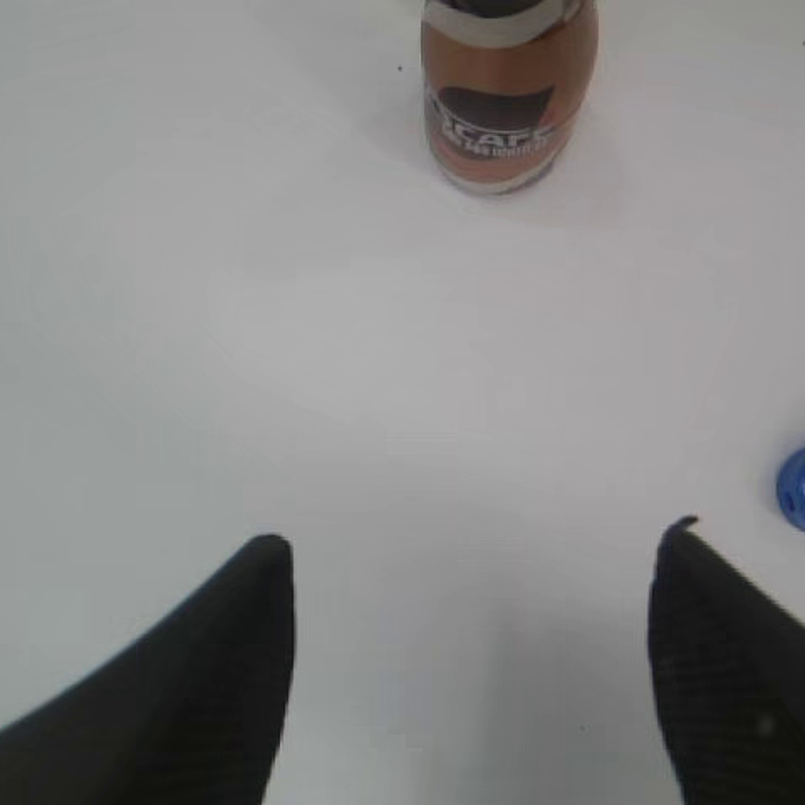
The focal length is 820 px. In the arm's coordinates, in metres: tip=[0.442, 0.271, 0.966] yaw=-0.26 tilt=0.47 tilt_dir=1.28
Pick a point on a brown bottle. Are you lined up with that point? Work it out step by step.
Brown bottle: at (508, 62)
Where the gripper would land: (460, 511)
Gap right in the image: about 0.012 m
Gap up in the image: about 0.133 m
Image right, in the arm's axes = (cos(yaw), sin(yaw)) = (cos(-0.26), sin(-0.26)) = (0.966, -0.257)
Image up, in the arm's axes = (-sin(yaw), cos(yaw)) = (0.257, 0.966)
Move = gap right * image right + gap up * image up = 0.012 * (0.966, -0.257) + 0.133 * (0.257, 0.966) = (0.046, 0.125) m
New position = tip + move = (0.442, 0.271) + (0.046, 0.125) = (0.488, 0.396) m
Distance to move = sqrt(0.046^2 + 0.125^2) = 0.133 m
Lined up (within 0.02 m)? 0.133 >= 0.02, so no
